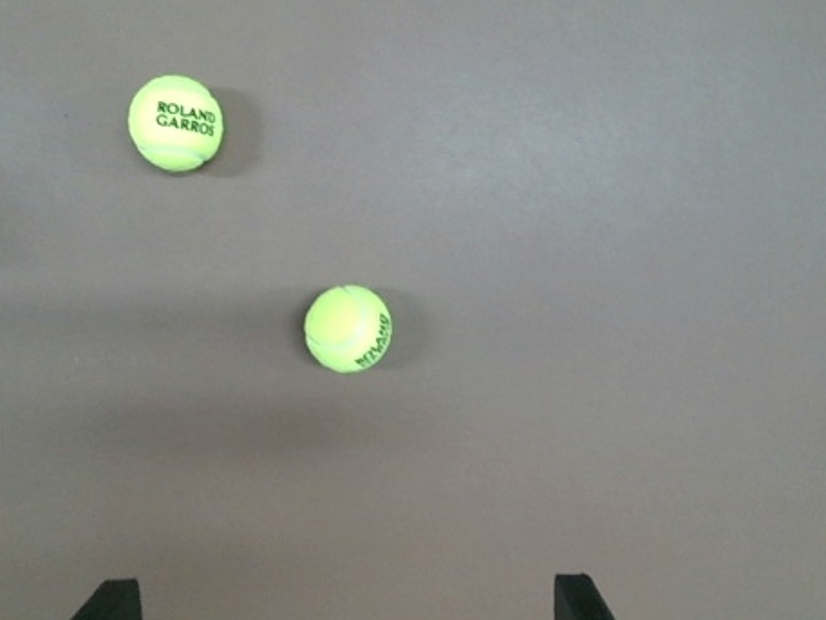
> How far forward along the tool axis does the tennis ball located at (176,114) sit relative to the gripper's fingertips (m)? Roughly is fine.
0.35 m
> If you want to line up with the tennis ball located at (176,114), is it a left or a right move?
left
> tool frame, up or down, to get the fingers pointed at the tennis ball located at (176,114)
up
